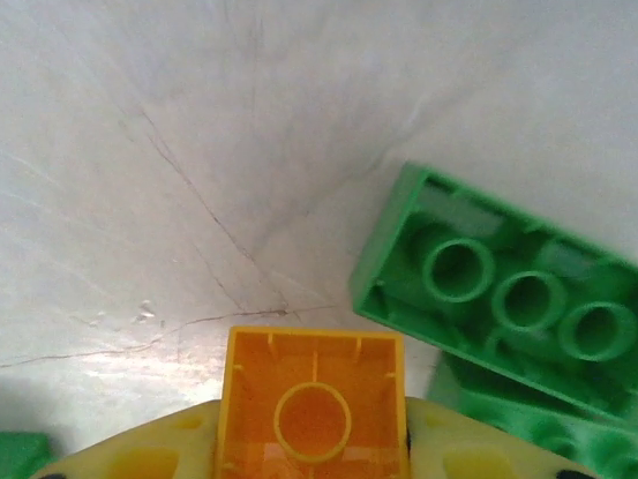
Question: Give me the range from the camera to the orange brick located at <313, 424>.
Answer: Approx. 8.0 centimeters

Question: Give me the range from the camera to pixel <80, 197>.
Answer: Approx. 10.8 centimeters

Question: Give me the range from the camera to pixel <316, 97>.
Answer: Approx. 10.3 centimeters

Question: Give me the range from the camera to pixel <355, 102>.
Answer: Approx. 10.3 centimeters

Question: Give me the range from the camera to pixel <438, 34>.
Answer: Approx. 10.0 centimeters

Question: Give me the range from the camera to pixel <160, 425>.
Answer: Approx. 7.7 centimeters

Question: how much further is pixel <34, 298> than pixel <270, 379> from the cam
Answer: Approx. 2.8 centimeters

